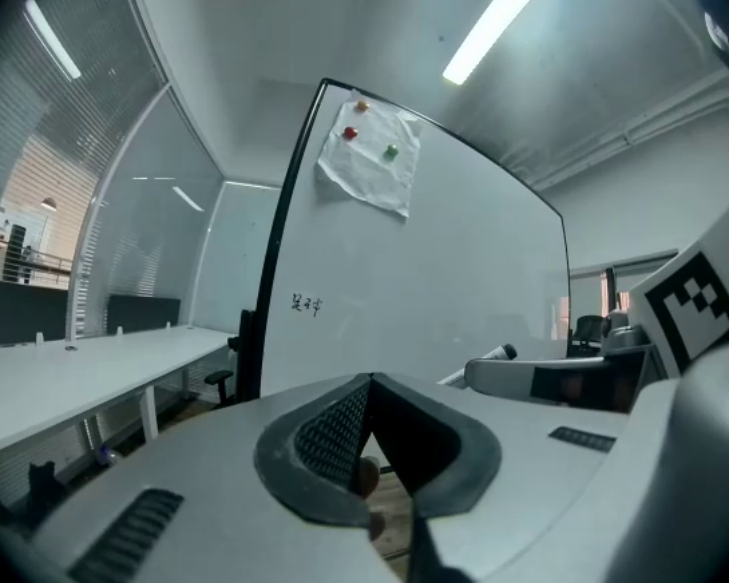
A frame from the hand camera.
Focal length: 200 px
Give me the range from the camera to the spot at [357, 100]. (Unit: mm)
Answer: Approximately 369 millimeters.
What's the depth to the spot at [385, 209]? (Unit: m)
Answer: I'd say 0.380 meters.
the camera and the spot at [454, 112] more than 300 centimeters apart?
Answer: No
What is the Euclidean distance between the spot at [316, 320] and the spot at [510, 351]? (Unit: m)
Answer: Looks like 0.276 meters.
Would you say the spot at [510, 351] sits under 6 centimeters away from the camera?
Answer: No
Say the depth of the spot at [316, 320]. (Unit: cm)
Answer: Depth: 33.2 centimeters.
